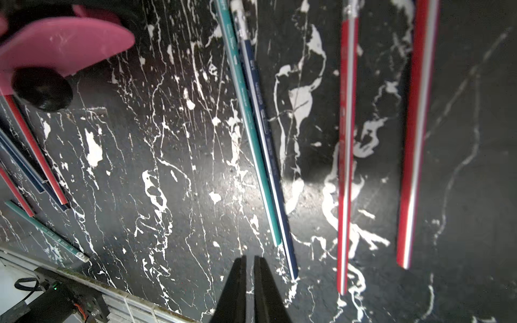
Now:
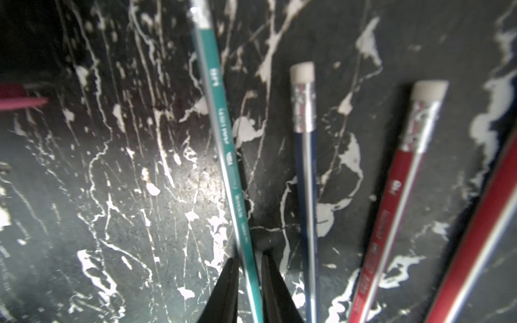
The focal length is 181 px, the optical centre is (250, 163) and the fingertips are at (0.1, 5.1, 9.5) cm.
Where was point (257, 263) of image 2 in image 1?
[264, 153]
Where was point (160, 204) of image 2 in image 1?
[195, 116]
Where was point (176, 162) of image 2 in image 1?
[204, 78]
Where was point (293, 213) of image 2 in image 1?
[283, 101]
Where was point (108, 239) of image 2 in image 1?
[162, 157]
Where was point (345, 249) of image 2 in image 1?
[325, 124]
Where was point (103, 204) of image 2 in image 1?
[160, 125]
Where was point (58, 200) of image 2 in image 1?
[133, 130]
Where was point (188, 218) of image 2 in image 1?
[213, 123]
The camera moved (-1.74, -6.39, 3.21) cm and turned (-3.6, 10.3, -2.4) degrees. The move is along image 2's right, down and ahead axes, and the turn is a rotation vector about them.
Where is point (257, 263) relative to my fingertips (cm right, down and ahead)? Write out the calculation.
Match in image 1: (264, 153)
Lens distortion: small
With the camera's turn undone = (264, 153) rotated by (3.6, -10.3, 2.4) degrees = (232, 141)
Parallax in y = 141 − 263 = -122 px
Pixels from centre = 141 − 163 = -22 px
Depth = (focal length × move down − pixels from centre × move ahead) ÷ parallax = (181 × (-6.39) − (-22) × 3.21) ÷ (-122) = (-1156.59 − (-70.62)) ÷ (-122) = -1085.97 ÷ (-122) = 8.9 cm
Right of the camera ≈ 0.3 cm
Down from the camera ≈ 4.6 cm
Offset = (right, down, depth) − fingertips = (0.3, 4.6, 8.9) − (0.1, 5.1, 9.5) = (0.2, -0.5, -0.6) cm
If I closed now, would that point be between the fingertips? yes
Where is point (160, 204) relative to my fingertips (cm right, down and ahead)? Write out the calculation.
Match in image 1: (195, 116)
Lens distortion: small
With the camera's turn undone = (195, 116) rotated by (3.6, -10.3, 2.4) degrees = (158, 96)
Parallax in y = 96 − 204 = -108 px
Pixels from centre = 96 − 163 = -67 px
Depth = (focal length × move down − pixels from centre × move ahead) ÷ parallax = (181 × (-6.39) − (-67) × 3.21) ÷ (-108) = (-1156.59 − (-215.07)) ÷ (-108) = -941.52 ÷ (-108) = 8.7 cm
Right of the camera ≈ -4.4 cm
Down from the camera ≈ 1.8 cm
Offset = (right, down, depth) − fingertips = (-4.4, 1.8, 8.7) − (0.1, 5.1, 9.5) = (-4.5, -3.3, -0.8) cm
If I closed now, would that point be between the fingertips? no
